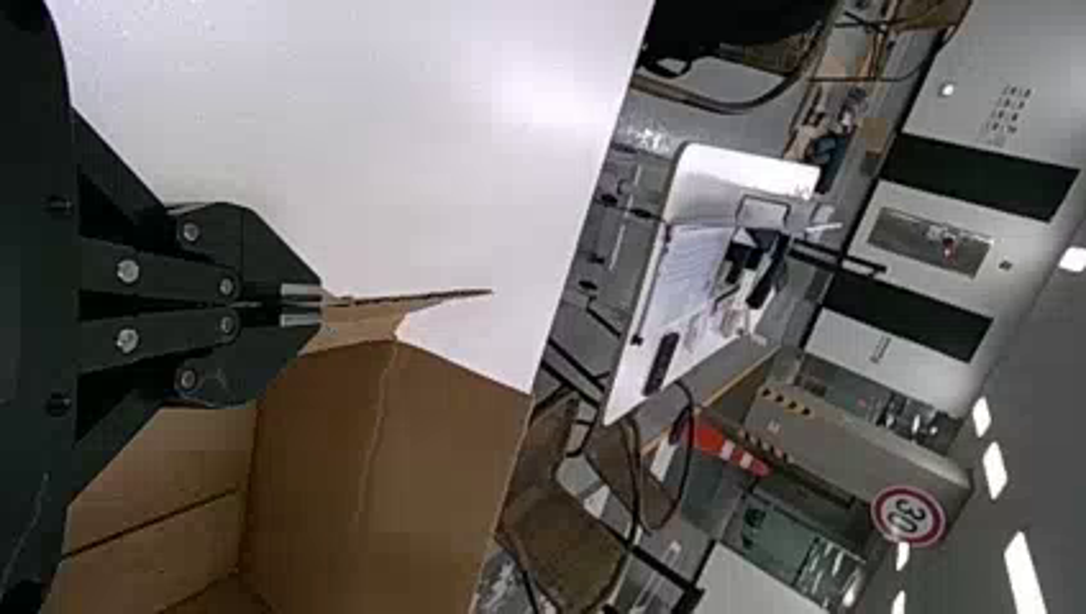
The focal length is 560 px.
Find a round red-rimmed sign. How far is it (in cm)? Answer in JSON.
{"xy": [907, 510], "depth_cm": 404.0}
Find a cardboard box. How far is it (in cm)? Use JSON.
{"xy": [390, 431], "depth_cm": 26.6}
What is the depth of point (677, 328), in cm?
128.3
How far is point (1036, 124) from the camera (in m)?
7.131
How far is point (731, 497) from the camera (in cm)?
833.6
